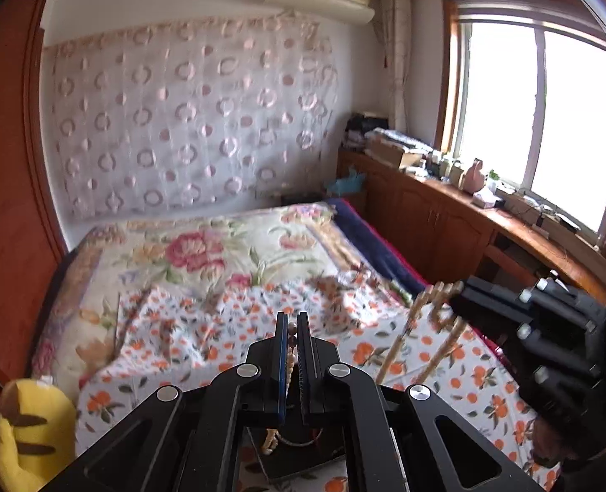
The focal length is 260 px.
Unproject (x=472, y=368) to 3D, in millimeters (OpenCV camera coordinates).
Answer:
(296, 206, 337)

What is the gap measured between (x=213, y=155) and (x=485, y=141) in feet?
6.79

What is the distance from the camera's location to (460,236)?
1269 mm

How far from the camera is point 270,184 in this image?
6.954 ft

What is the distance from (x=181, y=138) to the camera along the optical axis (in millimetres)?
1637

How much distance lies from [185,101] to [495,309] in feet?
6.58

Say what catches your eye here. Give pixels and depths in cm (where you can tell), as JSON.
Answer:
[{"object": "wooden counter", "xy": [460, 223], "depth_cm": 125.5}, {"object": "yellow plush toy", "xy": [29, 436]}, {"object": "dark jewelry box", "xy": [293, 457], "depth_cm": 22.1}, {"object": "bead necklace", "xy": [290, 369]}, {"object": "orange-print cloth", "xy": [193, 340], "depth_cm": 64.3}]

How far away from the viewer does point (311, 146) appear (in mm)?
2067

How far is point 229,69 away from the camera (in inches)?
59.21

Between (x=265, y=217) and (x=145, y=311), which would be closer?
(x=145, y=311)

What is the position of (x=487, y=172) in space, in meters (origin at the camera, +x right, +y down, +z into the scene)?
(1.177, -0.482, 1.286)

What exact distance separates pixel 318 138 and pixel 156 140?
131.2 cm

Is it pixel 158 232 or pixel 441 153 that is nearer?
pixel 158 232

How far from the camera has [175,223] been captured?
123.1 centimetres

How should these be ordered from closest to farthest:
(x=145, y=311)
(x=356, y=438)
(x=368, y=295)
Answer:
(x=356, y=438), (x=145, y=311), (x=368, y=295)

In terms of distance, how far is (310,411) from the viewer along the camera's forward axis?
0.06 m

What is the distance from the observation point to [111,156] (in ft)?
4.73

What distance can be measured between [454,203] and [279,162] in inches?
54.33
